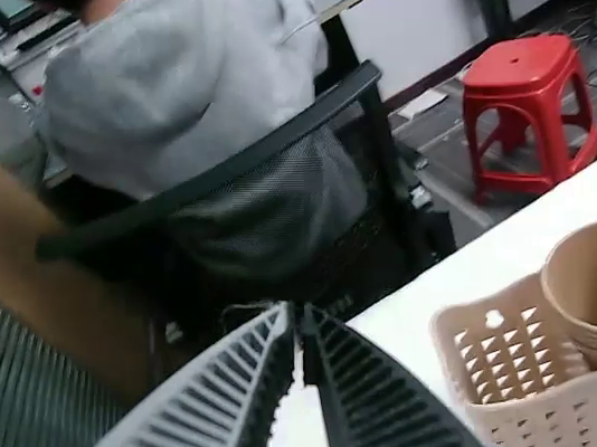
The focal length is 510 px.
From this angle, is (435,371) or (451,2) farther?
(451,2)

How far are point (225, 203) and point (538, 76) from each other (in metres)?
1.02

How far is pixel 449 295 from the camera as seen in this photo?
0.50m

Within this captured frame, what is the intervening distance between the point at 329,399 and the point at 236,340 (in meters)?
0.02

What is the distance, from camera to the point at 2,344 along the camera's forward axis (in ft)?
2.68

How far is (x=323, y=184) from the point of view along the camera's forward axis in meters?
0.72

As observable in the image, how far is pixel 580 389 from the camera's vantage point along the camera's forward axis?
258 mm

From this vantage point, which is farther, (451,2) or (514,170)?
(451,2)

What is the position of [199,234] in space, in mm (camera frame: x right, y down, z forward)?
(-135, 15, 699)

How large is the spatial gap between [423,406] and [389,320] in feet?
1.40

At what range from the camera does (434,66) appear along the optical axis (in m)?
2.22

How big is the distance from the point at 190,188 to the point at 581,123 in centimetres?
132.7

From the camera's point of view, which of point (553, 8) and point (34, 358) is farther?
point (553, 8)

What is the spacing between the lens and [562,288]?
0.953ft

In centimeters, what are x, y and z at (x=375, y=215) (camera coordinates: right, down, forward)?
(11.9, -1.3, 78.7)

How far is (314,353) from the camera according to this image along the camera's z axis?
0.376 ft

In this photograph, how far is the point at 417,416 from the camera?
0.09 metres

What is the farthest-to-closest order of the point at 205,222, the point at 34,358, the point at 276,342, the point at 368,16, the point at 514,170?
the point at 368,16
the point at 514,170
the point at 34,358
the point at 205,222
the point at 276,342

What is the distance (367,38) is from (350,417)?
7.117 ft

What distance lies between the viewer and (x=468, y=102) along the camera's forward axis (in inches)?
57.65

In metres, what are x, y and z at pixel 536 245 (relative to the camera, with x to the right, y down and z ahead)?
(0.236, 0.022, 0.503)

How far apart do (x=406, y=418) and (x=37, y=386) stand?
0.91 m

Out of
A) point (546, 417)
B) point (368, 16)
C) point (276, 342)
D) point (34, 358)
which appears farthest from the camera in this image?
point (368, 16)
